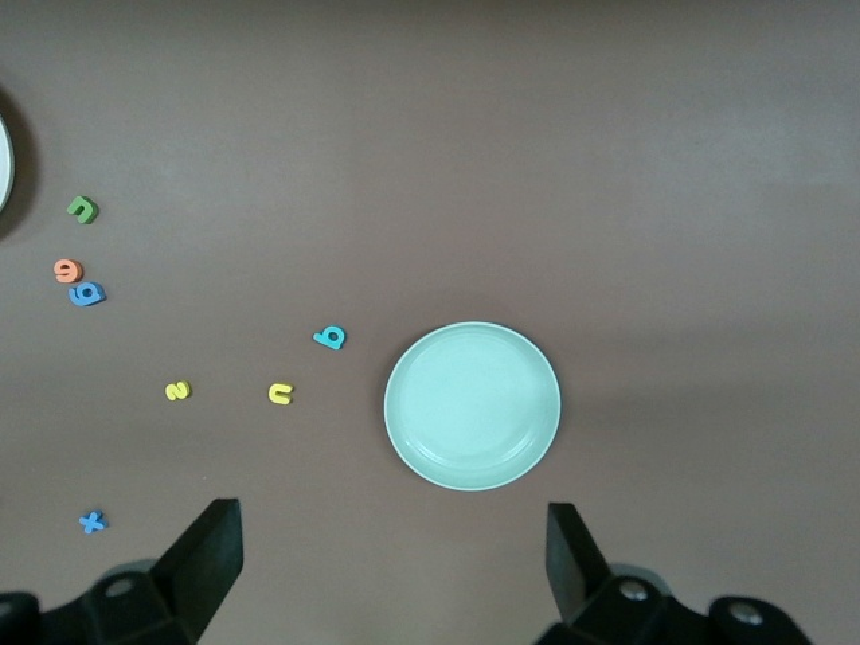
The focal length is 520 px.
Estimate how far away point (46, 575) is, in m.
0.64
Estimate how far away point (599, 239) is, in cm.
57.6
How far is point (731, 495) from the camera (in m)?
0.63
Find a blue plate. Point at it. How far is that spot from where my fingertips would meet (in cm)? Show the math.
Where the fingertips would meet: pixel (398, 514), depth ~ 16.4 cm
Blue plate: pixel (473, 397), depth ~ 60.3 cm
Forward = object depth - fingertip depth = 60.3 - 16.4 = 43.9 cm
Right of the fingertips ~ 5.8 cm
Down from the fingertips ~ 2.4 cm
Straight-line distance = sqrt(forward**2 + right**2 + down**2) = sqrt(43.9**2 + 5.8**2 + 2.4**2) = 44.3 cm
